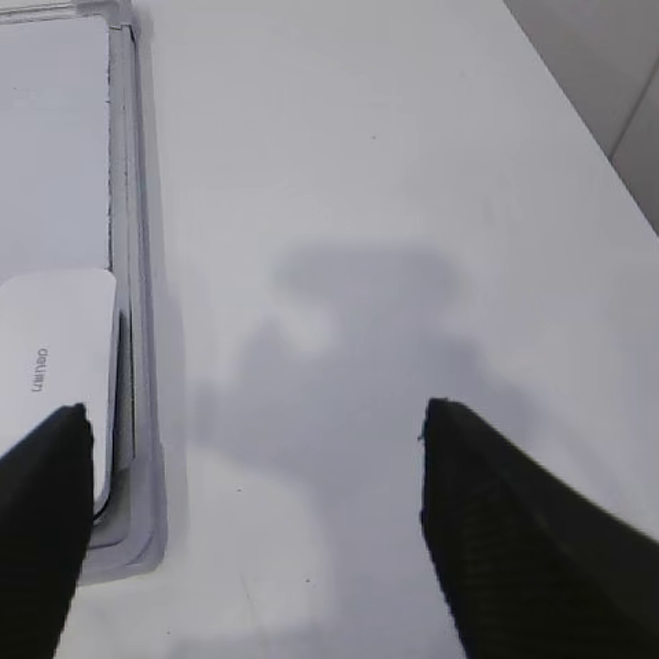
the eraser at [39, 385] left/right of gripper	left
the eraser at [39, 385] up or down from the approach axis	down
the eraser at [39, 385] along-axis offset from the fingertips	16.8 cm
